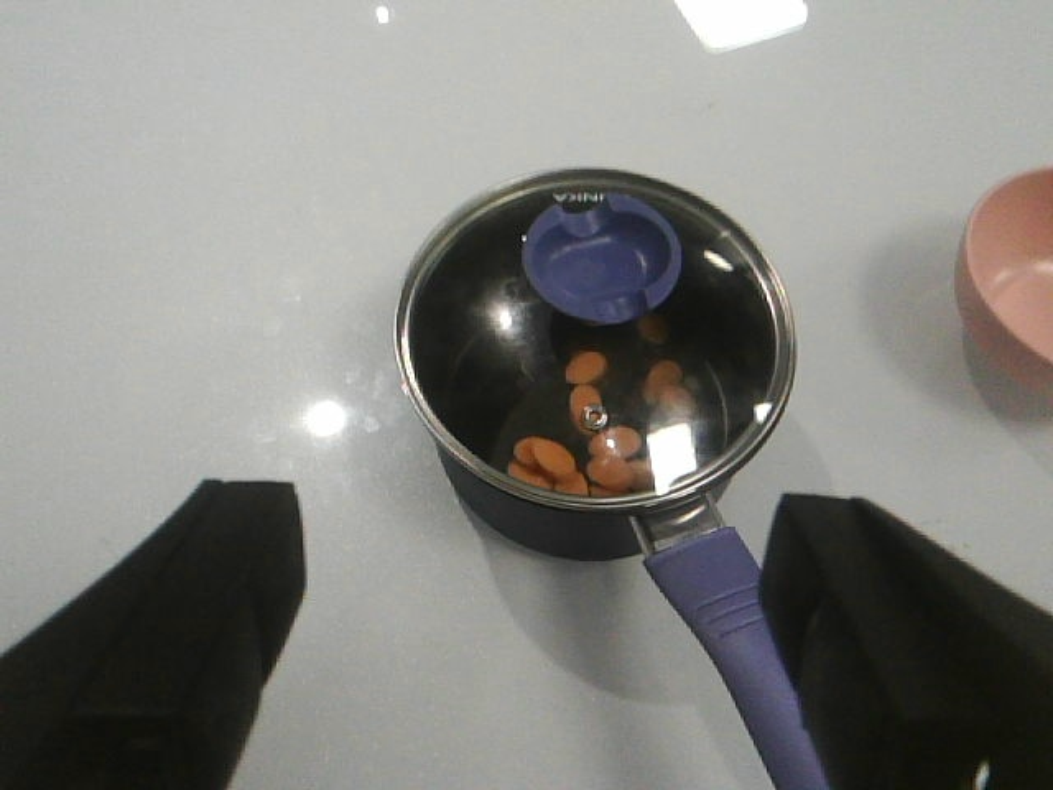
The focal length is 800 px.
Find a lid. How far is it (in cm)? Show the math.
Pixel: (616, 382)
Edges: (397, 339), (792, 339)
Apparent size = 792 - 397 = 395 px
Physical size ≈ 17.2 cm
Distance from the camera = focal length · physical size / apparent size = 800 · 17.2 / 395 = 34.8 cm
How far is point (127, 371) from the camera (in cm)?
45.3
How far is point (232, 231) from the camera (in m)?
0.50
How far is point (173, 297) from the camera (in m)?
0.48
